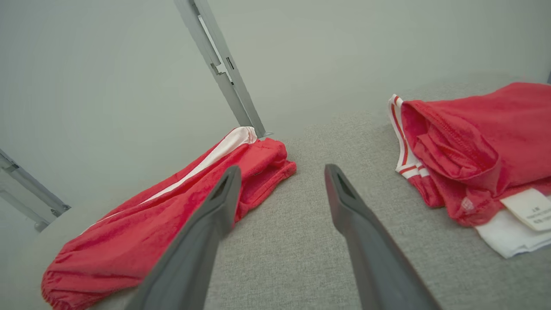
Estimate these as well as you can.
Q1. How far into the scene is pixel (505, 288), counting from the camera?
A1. 127 mm

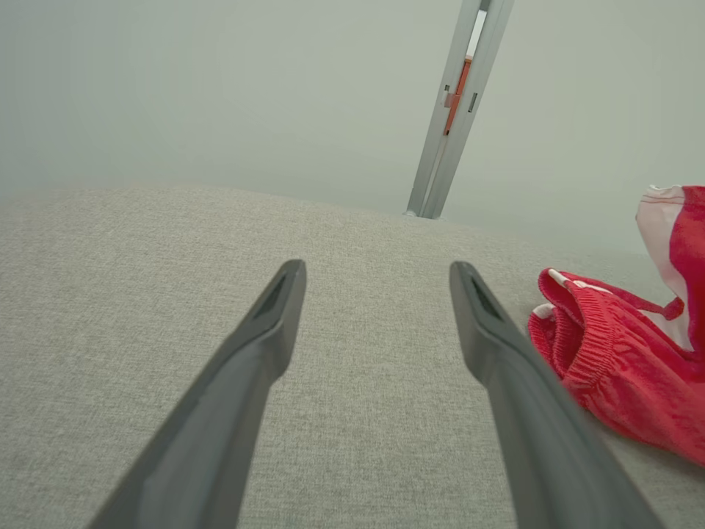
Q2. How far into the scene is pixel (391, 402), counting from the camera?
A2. 223 mm

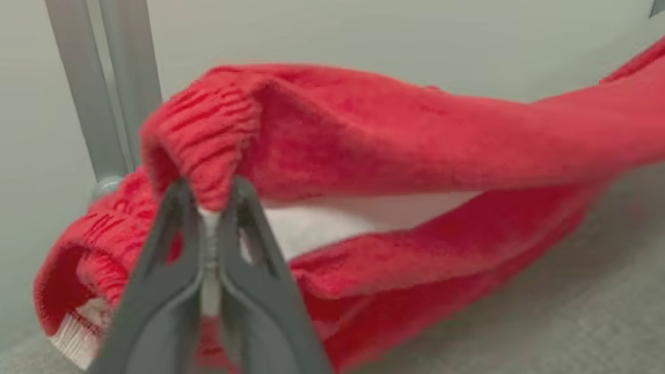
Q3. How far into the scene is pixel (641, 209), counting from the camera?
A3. 283 mm

